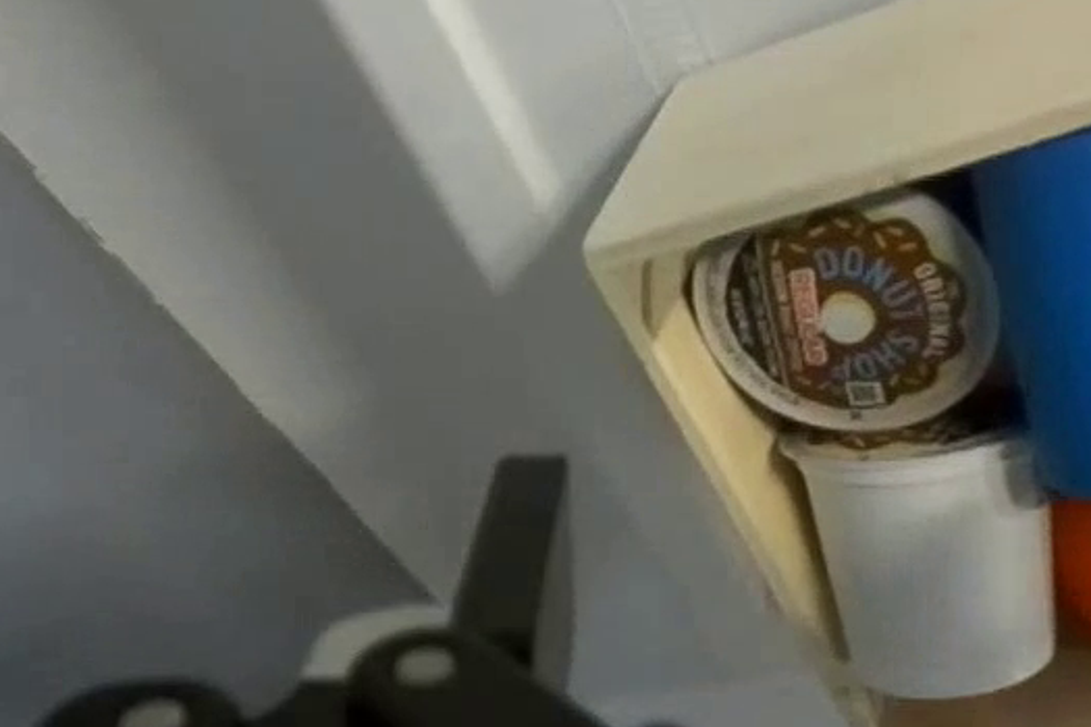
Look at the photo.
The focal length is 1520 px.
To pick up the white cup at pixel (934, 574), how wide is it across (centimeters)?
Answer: about 3.9 cm
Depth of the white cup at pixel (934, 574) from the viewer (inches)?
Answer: about 9.9 in
